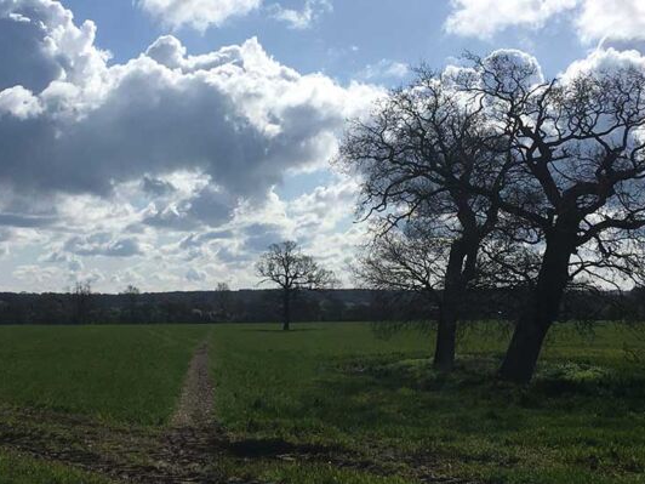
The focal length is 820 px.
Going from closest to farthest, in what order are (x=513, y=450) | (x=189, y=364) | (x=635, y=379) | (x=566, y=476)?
(x=566, y=476), (x=513, y=450), (x=635, y=379), (x=189, y=364)

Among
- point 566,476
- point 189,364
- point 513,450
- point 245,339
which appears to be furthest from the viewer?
point 245,339

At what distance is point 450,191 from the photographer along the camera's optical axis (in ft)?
85.5

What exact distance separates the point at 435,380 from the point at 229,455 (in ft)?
41.3

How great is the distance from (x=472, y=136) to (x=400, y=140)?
2.67m

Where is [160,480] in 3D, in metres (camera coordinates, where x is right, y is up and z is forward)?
(-2.34, -3.46, 11.96)

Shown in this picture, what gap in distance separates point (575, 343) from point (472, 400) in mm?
34731

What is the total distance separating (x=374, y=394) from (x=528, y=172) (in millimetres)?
8058

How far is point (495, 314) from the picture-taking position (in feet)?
81.3

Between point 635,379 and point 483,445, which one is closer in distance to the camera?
point 483,445

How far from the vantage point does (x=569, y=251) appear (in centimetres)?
2295

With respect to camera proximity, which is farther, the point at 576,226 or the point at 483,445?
the point at 576,226

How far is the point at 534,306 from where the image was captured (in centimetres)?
2329

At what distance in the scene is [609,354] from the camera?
39190 millimetres

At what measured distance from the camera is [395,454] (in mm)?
13692

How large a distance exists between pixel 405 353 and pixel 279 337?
36.9 meters

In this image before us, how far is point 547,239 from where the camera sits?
76.8 feet

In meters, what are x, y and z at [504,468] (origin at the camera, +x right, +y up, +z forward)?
(2.69, -3.34, 12.02)

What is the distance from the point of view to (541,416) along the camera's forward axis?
57.5 feet

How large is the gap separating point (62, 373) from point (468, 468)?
25.4 meters

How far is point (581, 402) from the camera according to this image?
64.2 ft

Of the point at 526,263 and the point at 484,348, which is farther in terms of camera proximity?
the point at 484,348

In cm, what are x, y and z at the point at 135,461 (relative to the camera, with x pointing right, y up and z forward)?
(-311, -365, 1372)
